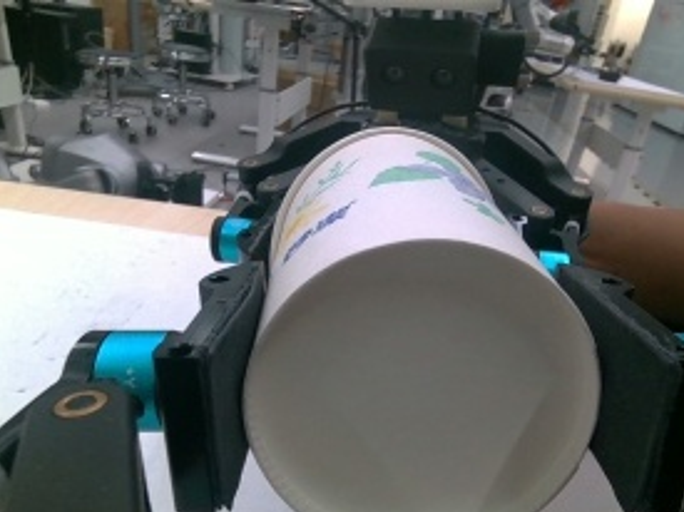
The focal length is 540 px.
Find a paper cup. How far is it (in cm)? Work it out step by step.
Location: (421, 391)
Opposite edges: (258, 456), (533, 256)
Apparent size = sqrt((533 - 258)**2 + (456 - 256)**2) = 340 px
Real size ~ 5.1 cm
Distance = focal length * real size / apparent size = 540 * 5.1 / 340 = 8.1 cm
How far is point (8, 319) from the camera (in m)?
0.34
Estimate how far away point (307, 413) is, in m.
0.08
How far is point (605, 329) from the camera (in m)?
0.09
